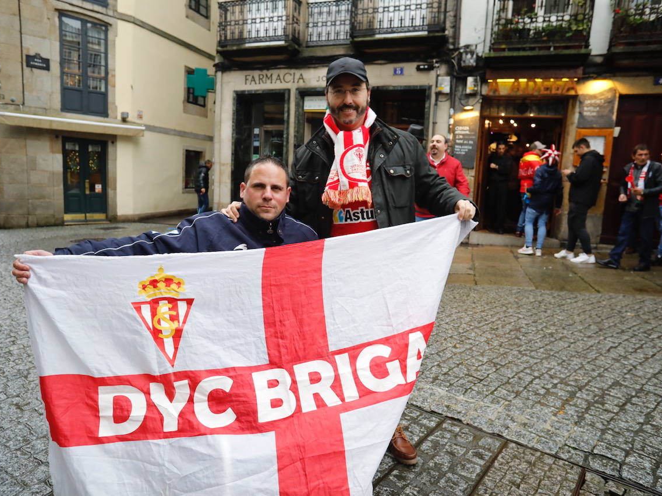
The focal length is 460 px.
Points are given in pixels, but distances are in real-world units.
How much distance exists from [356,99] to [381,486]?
6.44 ft

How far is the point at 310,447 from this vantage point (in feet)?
5.92

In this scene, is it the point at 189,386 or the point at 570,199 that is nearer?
the point at 189,386

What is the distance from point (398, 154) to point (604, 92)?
9.46 metres

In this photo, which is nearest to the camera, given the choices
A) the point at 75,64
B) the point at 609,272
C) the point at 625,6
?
the point at 609,272

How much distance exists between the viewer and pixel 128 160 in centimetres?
1522

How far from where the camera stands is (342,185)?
250cm

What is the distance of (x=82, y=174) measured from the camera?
14.5 m

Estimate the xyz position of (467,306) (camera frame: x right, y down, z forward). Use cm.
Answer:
(162, 69, 548)

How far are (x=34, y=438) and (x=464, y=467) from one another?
2.36 metres

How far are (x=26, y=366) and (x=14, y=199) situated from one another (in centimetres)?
1171

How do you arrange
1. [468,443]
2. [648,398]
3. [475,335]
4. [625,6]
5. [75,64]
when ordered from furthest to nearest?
[75,64] → [625,6] → [475,335] → [648,398] → [468,443]

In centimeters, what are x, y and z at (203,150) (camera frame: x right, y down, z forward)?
(-527, -402, 1906)

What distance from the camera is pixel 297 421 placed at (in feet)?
6.02

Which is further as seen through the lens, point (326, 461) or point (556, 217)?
point (556, 217)

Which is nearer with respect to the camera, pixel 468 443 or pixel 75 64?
pixel 468 443

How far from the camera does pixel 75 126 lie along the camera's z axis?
13.4m

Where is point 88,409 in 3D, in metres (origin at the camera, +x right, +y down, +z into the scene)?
(-0.95, 0.63, 1.81)

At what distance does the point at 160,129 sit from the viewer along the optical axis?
16.3 meters

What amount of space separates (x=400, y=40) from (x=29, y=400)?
11.0 m

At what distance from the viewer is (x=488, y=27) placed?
419 inches

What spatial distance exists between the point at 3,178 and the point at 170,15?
25.7 feet

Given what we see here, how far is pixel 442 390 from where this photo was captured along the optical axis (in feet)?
10.6
